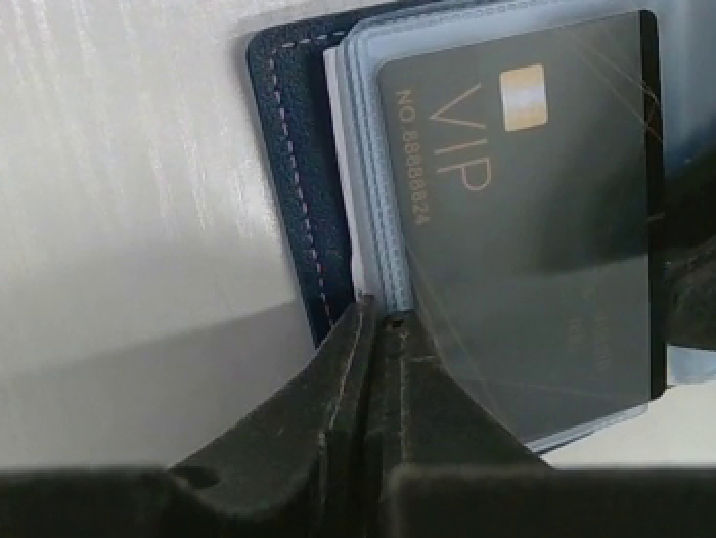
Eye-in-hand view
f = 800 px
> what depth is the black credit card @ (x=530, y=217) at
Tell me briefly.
Close to 14.9 cm.
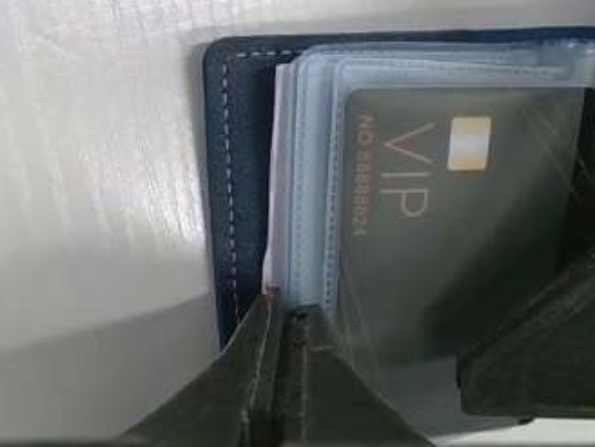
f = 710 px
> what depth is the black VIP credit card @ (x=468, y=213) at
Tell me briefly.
Close to 14.6 cm.
